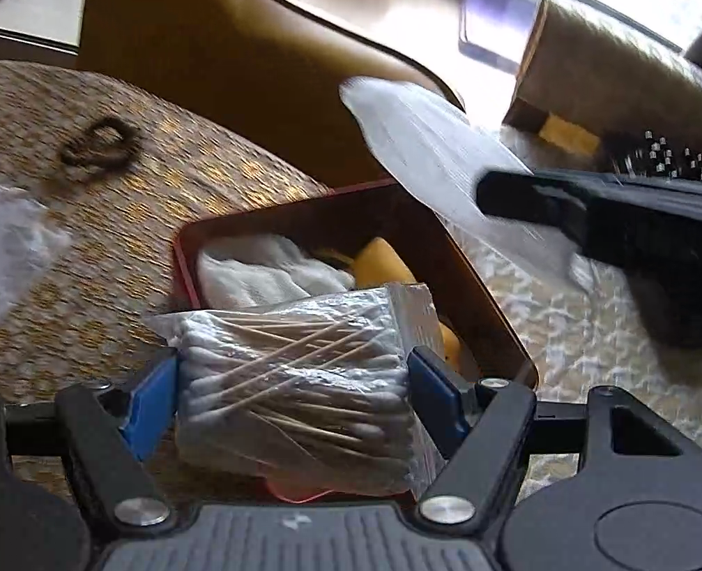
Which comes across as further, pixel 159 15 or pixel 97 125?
pixel 159 15

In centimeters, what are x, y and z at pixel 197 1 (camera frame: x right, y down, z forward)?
(-19.9, -37.6, 59.9)

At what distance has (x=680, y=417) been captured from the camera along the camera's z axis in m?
0.443

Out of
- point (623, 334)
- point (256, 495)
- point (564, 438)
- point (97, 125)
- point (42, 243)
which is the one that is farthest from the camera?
point (623, 334)

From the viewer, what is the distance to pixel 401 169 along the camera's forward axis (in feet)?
0.648

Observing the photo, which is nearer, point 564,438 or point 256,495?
point 564,438

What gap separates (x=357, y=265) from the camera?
34.8cm

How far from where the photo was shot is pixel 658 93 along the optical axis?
586 millimetres

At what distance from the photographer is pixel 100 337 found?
305 millimetres

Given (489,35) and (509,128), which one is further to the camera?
(489,35)

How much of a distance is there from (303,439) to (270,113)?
2.042 ft

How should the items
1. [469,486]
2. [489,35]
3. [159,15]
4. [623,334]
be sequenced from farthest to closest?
[489,35] > [159,15] > [623,334] > [469,486]

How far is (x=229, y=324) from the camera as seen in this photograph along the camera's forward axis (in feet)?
0.461

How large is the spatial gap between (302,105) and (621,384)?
51.4 centimetres

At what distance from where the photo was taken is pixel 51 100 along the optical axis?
1.341ft

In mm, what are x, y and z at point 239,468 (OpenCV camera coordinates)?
(-29, 50, 132)

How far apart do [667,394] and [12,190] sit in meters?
0.621

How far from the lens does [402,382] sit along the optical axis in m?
0.139

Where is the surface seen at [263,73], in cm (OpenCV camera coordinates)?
(-11.3, -27.8, 64.1)

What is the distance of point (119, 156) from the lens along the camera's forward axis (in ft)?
1.249

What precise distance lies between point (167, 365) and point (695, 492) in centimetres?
11.6

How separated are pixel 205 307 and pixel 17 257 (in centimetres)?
15.2

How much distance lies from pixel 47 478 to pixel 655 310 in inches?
22.08
